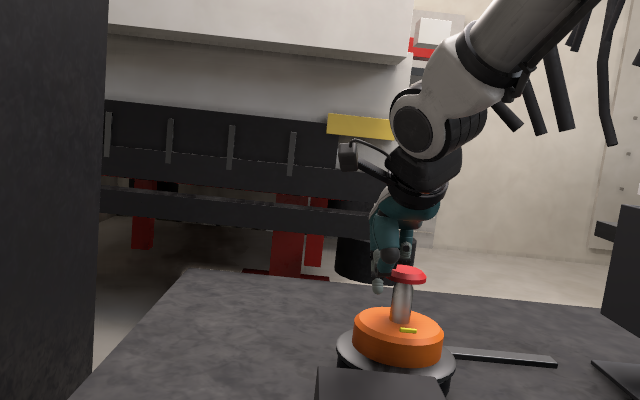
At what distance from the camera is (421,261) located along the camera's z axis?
194.69 inches

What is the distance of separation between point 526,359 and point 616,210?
224.51 inches

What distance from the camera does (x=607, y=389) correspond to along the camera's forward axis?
718 mm

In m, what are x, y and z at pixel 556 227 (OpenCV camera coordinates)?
(2.747, 0.319, 5.639)

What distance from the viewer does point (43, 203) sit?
1184mm

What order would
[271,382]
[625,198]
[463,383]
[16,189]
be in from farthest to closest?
[625,198] → [16,189] → [463,383] → [271,382]

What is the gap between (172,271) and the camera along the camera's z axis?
3764 millimetres

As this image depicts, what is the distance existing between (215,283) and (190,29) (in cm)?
148.6

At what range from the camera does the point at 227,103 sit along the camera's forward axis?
2.43m

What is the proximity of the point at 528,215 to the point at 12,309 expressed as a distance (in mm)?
5482

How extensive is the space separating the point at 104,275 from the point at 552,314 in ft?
10.59

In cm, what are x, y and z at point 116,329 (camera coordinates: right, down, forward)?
(-111.5, 71.0, 266.0)

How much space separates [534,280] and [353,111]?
10.408 feet

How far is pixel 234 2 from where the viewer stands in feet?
6.91

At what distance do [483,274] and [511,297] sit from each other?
65.9 centimetres

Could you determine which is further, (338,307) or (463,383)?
(338,307)

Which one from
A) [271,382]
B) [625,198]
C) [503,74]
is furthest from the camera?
[625,198]

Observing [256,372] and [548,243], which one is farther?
[548,243]

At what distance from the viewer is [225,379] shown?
0.63 meters

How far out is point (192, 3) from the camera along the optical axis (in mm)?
2103

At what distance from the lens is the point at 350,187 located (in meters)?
2.42

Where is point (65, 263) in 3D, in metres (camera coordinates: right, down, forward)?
(-0.696, 0.174, 1.327)
